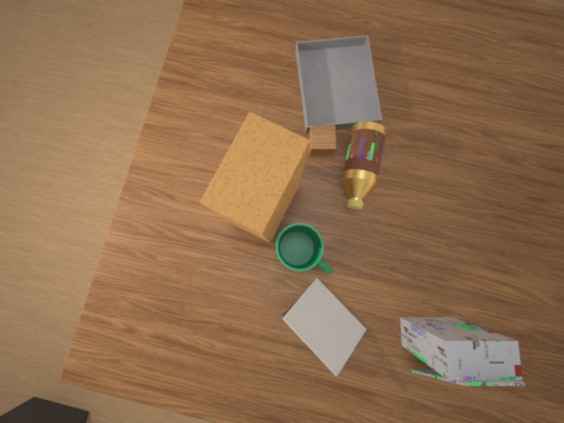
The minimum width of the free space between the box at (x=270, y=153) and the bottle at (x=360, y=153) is 8.4 centimetres.
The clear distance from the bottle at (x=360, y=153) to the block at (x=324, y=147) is 2.5 centimetres.
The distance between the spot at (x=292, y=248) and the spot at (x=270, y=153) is 27.4 centimetres.
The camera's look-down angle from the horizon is 82 degrees.
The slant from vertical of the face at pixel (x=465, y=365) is 90 degrees.
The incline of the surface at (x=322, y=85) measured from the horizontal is 0 degrees.
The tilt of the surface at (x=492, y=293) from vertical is 90 degrees.
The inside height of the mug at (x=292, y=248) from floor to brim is 9.7 centimetres.
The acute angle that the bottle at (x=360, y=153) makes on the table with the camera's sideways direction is 77 degrees.
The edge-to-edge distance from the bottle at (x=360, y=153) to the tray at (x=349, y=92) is 0.9 centimetres.
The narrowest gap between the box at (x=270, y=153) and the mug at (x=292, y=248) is 1.2 centimetres.
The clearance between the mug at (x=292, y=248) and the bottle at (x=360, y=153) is 8.7 centimetres.
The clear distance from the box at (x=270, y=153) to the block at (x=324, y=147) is 6.6 centimetres.
